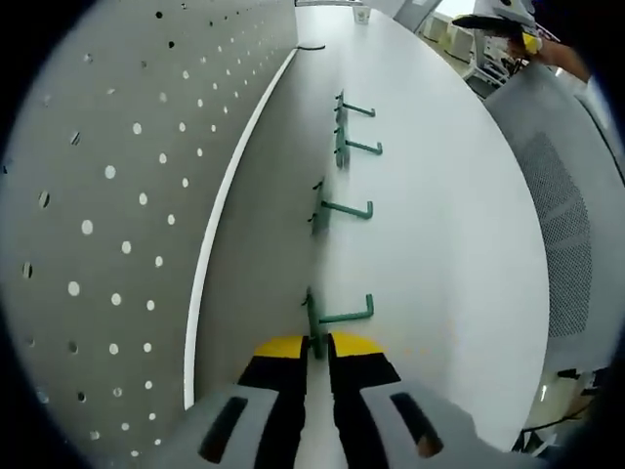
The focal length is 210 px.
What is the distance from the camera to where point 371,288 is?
13.1 centimetres

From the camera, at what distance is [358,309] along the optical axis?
0.127 metres

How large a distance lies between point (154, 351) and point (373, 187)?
0.635ft

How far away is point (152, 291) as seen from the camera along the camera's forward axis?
0.086 m

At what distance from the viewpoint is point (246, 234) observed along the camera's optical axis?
14.9cm

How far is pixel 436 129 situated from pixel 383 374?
0.242 m

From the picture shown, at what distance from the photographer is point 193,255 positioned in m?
0.127

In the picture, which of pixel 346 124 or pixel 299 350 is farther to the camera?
pixel 346 124

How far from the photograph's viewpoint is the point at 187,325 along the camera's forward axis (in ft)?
0.381

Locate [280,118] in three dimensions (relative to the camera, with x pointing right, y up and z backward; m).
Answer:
(-0.038, 0.130, -0.194)

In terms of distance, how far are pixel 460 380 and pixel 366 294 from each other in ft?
0.361

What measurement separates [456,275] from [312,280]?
0.110 m

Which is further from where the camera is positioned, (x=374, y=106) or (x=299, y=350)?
(x=374, y=106)

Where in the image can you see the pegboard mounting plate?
(117, 195)

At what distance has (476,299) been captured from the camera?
12.2cm

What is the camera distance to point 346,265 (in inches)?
5.43

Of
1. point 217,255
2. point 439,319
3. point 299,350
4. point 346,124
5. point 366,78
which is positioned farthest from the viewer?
point 366,78

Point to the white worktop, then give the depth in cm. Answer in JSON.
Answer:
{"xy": [449, 244], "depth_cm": 13.8}

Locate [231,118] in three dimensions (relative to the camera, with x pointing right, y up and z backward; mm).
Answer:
(-74, 106, -149)
